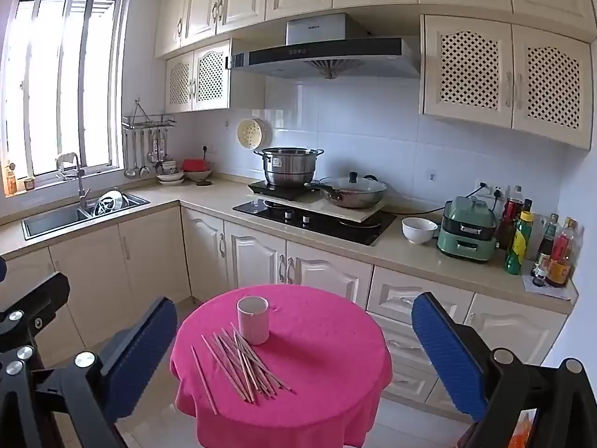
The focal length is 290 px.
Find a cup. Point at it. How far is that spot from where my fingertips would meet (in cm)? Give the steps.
Where the fingertips would meet: at (298, 294), depth: about 12.9 cm
Cup: at (252, 308), depth: about 73.9 cm
Ahead = object depth - fingertip depth = 73.9 - 12.9 = 61.0 cm
Right of the fingertips: about -11.6 cm
Down from the fingertips: about 21.2 cm
Straight-line distance = sqrt(ahead^2 + right^2 + down^2) = sqrt(61.0^2 + (-11.6)^2 + 21.2^2) = 65.6 cm
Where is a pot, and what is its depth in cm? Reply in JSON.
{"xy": [352, 193], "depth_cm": 123.6}
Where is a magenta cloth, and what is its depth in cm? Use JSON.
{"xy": [326, 346], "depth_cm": 70.9}
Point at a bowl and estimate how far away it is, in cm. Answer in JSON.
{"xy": [417, 229], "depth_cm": 119.3}
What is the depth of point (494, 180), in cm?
117.7
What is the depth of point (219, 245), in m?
1.557
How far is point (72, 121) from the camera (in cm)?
148.5
